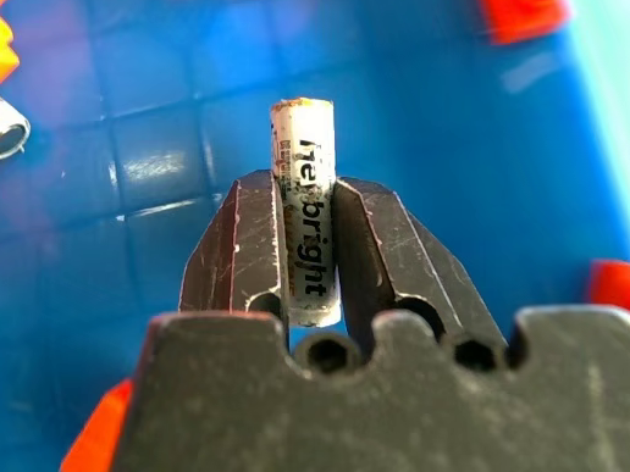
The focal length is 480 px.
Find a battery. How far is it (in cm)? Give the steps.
Location: (302, 121)
Opposite edges: (301, 98), (308, 324)
Apparent size = √((308 - 301)² + (324 - 98)²) = 226 px
Real size ≈ 4.7 cm
Depth = focal length · real size / apparent size = 480 · 4.7 / 226 = 10.0 cm
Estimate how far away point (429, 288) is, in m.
0.067
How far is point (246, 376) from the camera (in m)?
0.050
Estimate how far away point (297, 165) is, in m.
0.098
